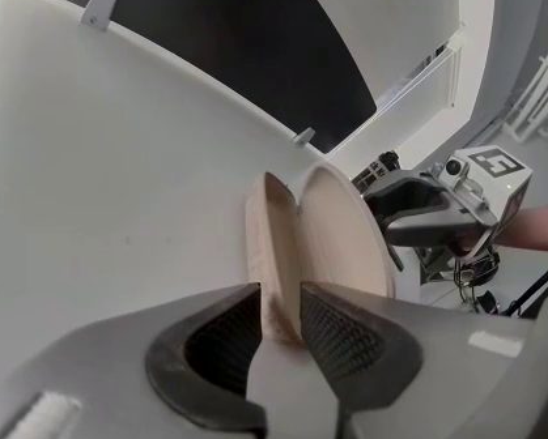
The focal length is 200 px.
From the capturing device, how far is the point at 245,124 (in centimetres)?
32.2

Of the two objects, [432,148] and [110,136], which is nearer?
[110,136]

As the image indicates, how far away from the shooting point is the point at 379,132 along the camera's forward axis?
1110mm

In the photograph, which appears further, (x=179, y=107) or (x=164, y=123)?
(x=179, y=107)

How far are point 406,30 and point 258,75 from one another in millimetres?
730

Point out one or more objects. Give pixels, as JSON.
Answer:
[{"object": "glasses case", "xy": [330, 237]}]

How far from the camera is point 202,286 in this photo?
0.13 metres

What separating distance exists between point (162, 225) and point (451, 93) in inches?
77.93

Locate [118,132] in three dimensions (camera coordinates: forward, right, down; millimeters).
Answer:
(130, -131, -67)

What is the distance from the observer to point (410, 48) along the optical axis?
21.65 inches

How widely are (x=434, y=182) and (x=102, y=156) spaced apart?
311mm

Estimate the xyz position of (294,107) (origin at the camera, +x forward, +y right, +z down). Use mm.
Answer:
(425, 49, -268)

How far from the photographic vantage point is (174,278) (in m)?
0.12

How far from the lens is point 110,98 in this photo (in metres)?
0.13

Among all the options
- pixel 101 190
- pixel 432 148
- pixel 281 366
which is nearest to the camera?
pixel 101 190

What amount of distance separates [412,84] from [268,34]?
41.71 inches

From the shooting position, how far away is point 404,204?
0.19m

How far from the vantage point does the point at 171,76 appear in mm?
228
